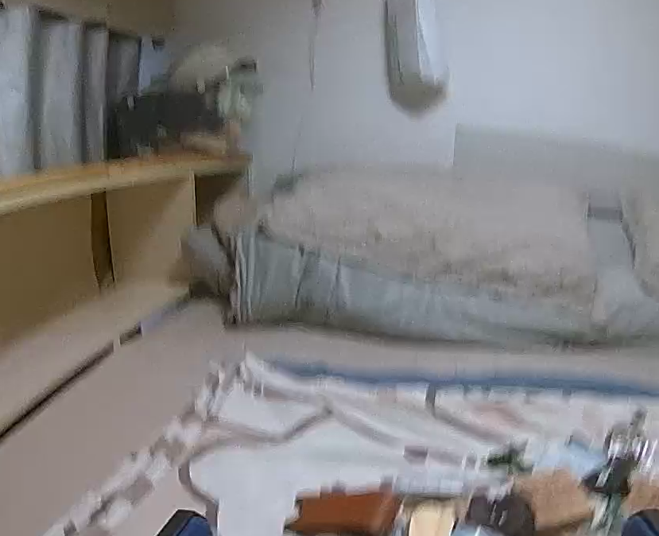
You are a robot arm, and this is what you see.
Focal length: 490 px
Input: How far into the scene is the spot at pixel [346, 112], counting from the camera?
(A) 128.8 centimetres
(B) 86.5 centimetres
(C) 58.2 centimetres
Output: (A) 128.8 centimetres
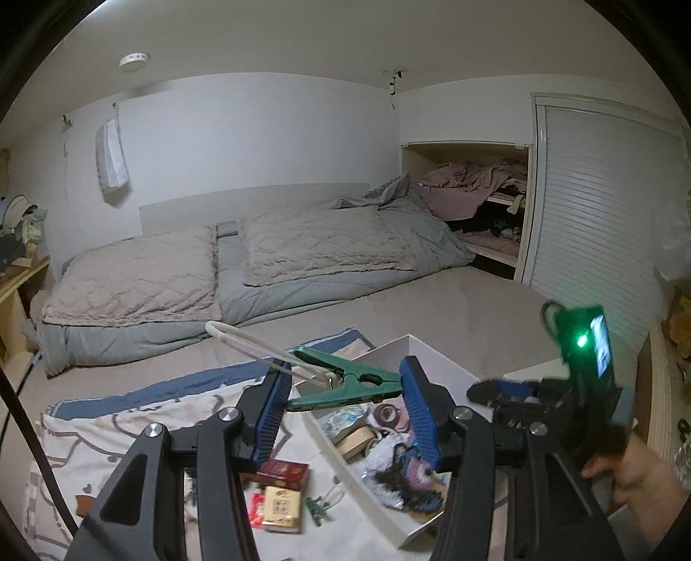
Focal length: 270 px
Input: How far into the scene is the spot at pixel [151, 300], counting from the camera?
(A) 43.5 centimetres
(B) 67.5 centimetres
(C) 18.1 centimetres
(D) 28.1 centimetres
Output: (B) 67.5 centimetres
